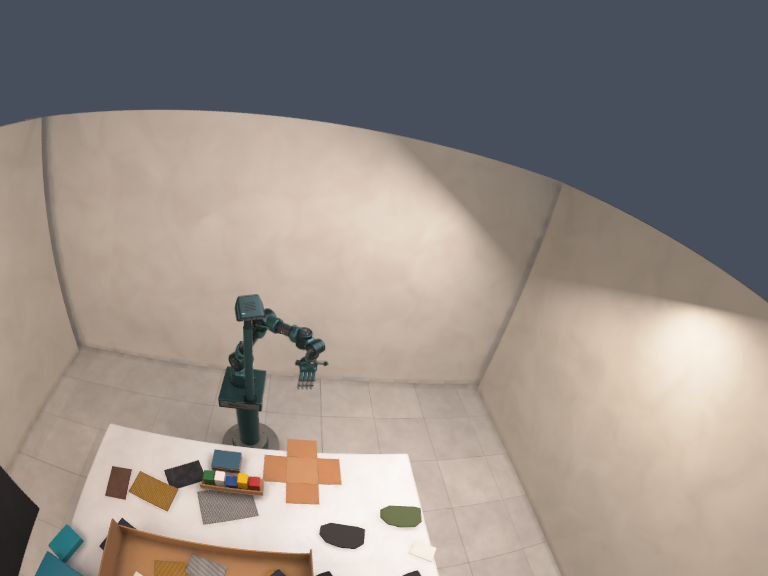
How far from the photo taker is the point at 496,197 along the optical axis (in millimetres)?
2738

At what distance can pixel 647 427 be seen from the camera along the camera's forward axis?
5.174ft

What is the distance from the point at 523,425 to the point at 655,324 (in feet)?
5.225

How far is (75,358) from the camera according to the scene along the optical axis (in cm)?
258.7

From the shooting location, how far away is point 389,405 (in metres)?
3.296

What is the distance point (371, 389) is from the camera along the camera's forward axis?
11.302ft

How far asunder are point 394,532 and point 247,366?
122.2cm

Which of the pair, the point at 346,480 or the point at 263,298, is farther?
the point at 263,298

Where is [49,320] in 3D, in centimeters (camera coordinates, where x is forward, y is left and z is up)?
(216.0, 312.4, -30.4)

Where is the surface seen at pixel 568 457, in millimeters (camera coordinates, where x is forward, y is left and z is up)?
(2187, -1417, -1302)

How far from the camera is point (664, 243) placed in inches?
64.42

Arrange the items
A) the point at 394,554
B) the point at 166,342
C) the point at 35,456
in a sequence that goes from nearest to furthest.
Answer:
the point at 394,554
the point at 35,456
the point at 166,342

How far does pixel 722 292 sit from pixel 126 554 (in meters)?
3.219

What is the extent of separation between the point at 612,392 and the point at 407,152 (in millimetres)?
2262

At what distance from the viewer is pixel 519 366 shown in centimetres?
303.7

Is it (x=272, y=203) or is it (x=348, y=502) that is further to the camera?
(x=272, y=203)

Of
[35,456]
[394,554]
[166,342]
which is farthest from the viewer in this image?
[166,342]

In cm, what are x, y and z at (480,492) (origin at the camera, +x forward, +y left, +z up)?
(253.7, -82.5, -174.9)

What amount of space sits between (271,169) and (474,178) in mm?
1576

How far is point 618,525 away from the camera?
1536 millimetres

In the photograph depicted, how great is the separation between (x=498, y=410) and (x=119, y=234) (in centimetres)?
392.6

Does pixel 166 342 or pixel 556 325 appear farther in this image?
pixel 166 342

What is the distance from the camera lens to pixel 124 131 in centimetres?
195.4
